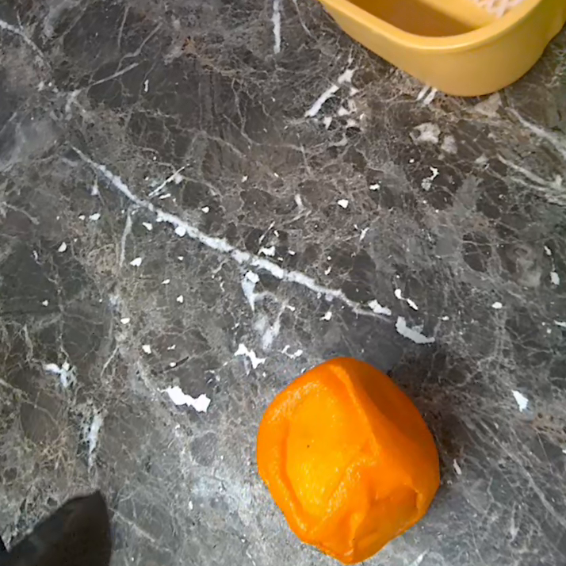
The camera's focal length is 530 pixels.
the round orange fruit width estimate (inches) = 2.6
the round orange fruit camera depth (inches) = 7.9
